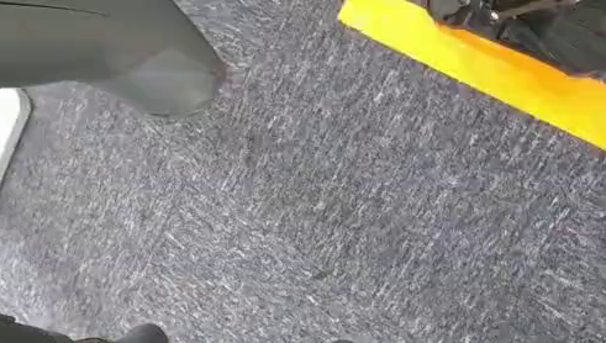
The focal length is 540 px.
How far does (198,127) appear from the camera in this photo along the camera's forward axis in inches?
36.45

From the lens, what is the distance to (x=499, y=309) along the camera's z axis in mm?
693

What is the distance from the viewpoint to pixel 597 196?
0.65 metres

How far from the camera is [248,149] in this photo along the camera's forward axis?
875mm

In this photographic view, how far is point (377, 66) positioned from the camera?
0.78 metres

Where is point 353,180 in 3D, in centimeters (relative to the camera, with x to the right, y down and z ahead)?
(6.9, 1.5, 79.0)

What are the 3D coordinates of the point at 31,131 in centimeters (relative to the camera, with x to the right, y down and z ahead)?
(-61.9, -9.4, 115.5)

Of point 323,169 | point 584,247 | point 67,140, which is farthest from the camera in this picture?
point 67,140

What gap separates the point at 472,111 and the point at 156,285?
0.61m

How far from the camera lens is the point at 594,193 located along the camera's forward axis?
655 mm

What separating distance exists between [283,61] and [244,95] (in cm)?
8.4

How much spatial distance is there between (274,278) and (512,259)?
1.124 feet

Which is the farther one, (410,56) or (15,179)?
(15,179)

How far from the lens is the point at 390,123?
0.77 m

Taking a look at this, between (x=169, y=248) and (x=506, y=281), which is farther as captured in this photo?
(x=169, y=248)

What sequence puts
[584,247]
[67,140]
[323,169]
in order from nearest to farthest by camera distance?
[584,247] < [323,169] < [67,140]

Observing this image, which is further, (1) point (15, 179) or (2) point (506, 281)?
(1) point (15, 179)

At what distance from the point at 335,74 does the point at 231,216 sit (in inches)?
11.08

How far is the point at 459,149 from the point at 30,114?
0.93 metres

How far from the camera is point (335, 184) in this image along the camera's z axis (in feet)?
2.64

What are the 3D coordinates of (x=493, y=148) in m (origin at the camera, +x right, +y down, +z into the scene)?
(0.231, -0.026, 0.707)

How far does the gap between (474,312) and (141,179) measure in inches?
24.29

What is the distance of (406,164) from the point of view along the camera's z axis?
2.483 ft
